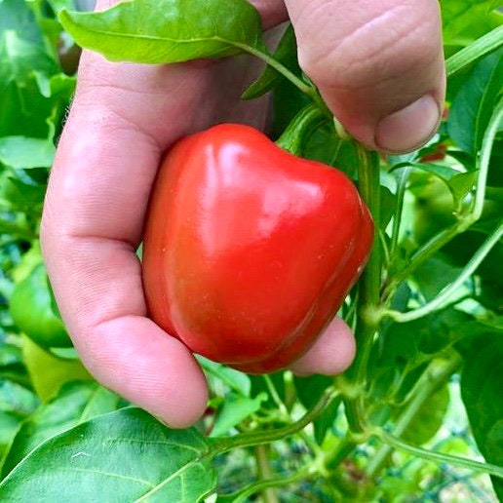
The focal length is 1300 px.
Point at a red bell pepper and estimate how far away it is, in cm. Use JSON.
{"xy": [251, 247], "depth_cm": 34.9}
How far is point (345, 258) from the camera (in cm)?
35.9
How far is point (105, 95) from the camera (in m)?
0.39
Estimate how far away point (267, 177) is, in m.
0.35
